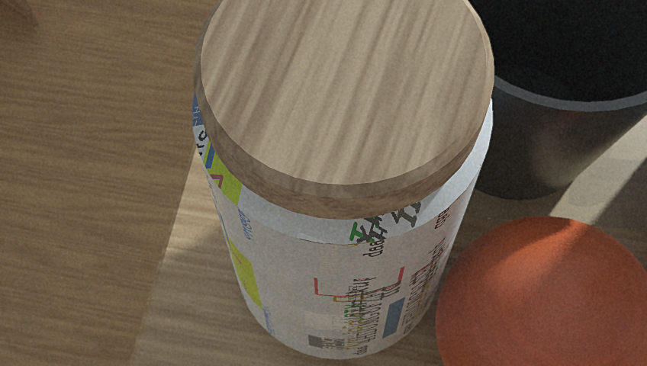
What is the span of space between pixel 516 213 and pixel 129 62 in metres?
1.112

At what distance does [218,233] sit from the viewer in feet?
0.986

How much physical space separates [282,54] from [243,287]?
104 millimetres

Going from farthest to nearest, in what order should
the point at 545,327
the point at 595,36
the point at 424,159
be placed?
the point at 595,36 → the point at 545,327 → the point at 424,159

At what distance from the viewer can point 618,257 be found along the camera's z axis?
0.758ft

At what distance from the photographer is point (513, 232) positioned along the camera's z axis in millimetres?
240

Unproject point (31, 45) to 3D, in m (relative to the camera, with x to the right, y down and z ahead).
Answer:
(-0.475, -0.224, 1.343)

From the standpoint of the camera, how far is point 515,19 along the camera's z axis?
306 millimetres

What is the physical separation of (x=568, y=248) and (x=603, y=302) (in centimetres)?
1.8

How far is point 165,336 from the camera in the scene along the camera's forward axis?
0.284m

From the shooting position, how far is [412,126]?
6.69 inches

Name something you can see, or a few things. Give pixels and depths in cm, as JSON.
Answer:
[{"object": "ball", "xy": [544, 299], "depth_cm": 22.0}]

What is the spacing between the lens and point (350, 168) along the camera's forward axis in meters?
0.166

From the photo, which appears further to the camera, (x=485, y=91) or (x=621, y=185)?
(x=621, y=185)

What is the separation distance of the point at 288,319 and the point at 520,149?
0.292 feet

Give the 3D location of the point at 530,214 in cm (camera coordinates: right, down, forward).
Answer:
(7.6, 1.2, 30.3)

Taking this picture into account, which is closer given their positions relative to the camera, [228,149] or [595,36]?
[228,149]

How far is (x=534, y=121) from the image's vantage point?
0.234 metres
